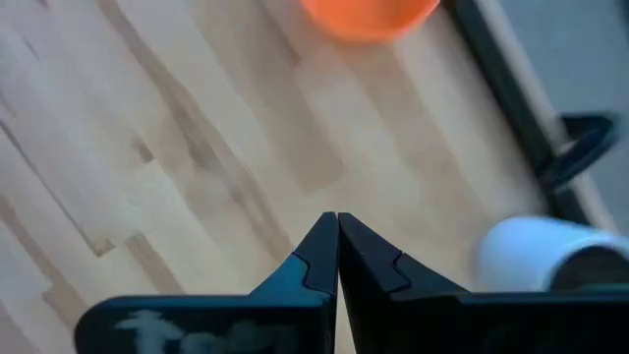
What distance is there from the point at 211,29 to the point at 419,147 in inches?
7.92

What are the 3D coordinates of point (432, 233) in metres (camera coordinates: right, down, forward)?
(0.108, 0.053, 0.288)

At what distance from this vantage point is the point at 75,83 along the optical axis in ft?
0.842

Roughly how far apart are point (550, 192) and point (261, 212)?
0.824 feet

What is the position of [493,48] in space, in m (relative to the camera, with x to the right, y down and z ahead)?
(0.152, -0.106, 0.267)

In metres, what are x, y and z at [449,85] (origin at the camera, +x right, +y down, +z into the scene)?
(0.119, -0.078, 0.279)

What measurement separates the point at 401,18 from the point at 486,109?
0.369ft

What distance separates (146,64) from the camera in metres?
0.260

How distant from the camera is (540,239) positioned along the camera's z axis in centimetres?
24.1

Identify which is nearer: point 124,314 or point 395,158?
point 124,314

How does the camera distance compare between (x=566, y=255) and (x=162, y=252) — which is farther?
(x=162, y=252)

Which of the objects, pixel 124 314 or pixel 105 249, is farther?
pixel 105 249

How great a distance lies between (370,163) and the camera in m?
0.279

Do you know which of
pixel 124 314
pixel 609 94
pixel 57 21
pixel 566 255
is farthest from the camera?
pixel 609 94

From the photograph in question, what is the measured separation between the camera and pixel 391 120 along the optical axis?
0.911 feet

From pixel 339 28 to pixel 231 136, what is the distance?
12.1cm

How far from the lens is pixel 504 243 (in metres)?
0.263

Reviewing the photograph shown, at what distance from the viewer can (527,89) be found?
0.896ft

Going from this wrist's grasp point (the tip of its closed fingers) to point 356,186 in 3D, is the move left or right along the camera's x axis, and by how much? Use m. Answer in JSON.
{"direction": "right", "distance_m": 0.027}

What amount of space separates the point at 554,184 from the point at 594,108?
9.8 cm

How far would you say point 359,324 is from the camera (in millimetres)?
80

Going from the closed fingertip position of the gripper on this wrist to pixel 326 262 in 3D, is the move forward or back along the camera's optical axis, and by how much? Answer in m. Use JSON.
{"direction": "back", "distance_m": 0.038}

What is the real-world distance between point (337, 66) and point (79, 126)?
0.218m

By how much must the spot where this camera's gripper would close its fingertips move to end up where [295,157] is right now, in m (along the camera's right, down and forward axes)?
(-0.026, -0.033, 0.165)

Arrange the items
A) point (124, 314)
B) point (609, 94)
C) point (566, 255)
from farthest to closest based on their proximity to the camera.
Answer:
point (609, 94)
point (566, 255)
point (124, 314)

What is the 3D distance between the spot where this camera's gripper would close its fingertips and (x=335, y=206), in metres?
0.171

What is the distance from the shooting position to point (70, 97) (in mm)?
257
